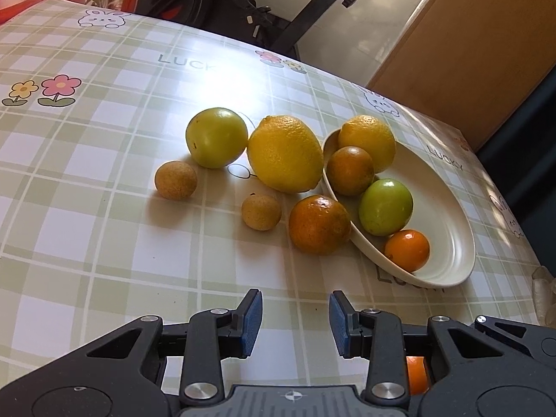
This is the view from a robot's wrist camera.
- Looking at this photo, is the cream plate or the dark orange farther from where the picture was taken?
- The cream plate sits farther back.
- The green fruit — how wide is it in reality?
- My estimate is 4.6 cm.
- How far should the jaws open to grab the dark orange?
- Approximately 4.3 cm.
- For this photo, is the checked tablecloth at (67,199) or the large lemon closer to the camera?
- The checked tablecloth is closer.
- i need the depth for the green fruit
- 21.4 cm from the camera.
